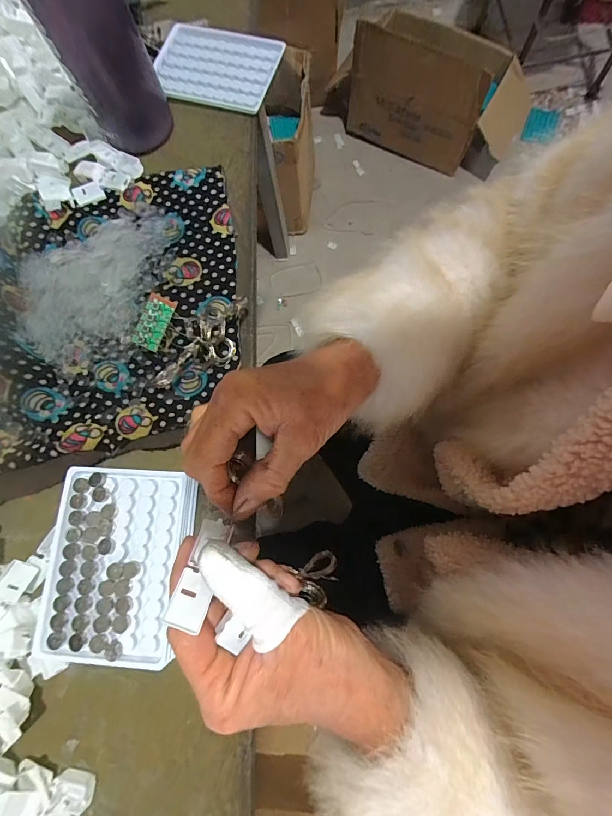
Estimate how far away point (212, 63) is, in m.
0.403
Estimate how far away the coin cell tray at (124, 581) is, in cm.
27.5
